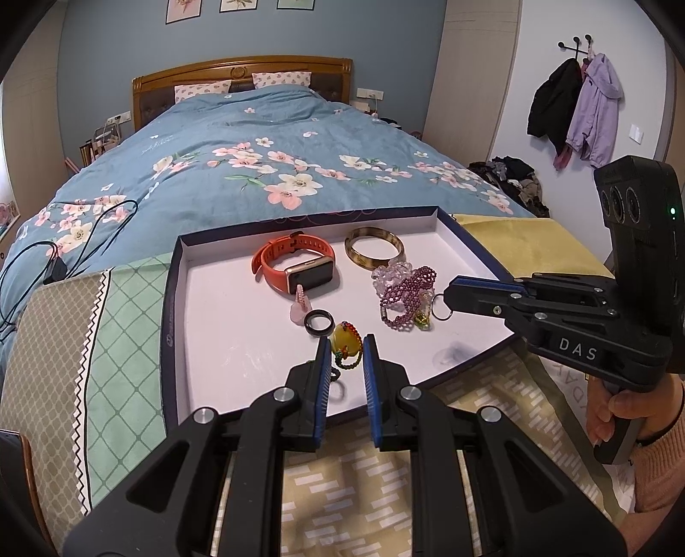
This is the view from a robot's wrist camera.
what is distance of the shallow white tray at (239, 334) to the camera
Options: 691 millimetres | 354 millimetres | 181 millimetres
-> 181 millimetres
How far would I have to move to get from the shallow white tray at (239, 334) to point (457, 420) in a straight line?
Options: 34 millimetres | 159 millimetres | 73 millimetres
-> 159 millimetres
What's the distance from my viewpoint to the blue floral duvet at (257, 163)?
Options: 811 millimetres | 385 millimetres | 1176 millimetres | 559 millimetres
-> 559 millimetres
